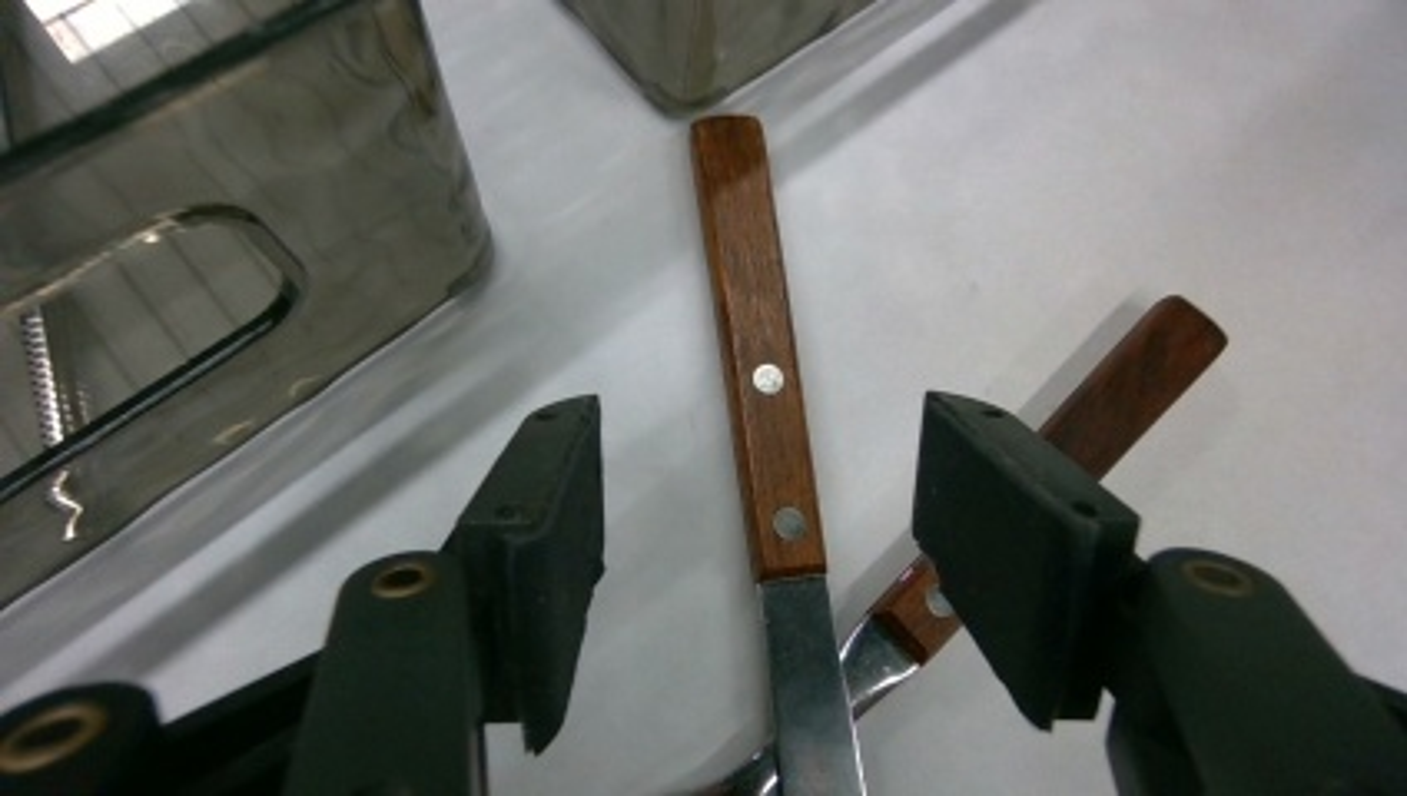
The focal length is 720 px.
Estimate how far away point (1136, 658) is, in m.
0.063
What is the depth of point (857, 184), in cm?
16.4
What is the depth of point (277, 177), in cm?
8.7
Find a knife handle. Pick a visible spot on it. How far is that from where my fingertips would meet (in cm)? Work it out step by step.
Where the fingertips would meet: at (768, 440), depth ≈ 11.2 cm
Knife handle: at (731, 174), depth ≈ 15.0 cm
Forward = object depth - fingertip depth = 15.0 - 11.2 = 3.8 cm
Right of the fingertips ≈ -0.4 cm
Down from the fingertips ≈ -5.3 cm
Distance = √(forward² + right² + down²) = √(3.8² + (-0.4)² + (-5.3)²) = 6.5 cm
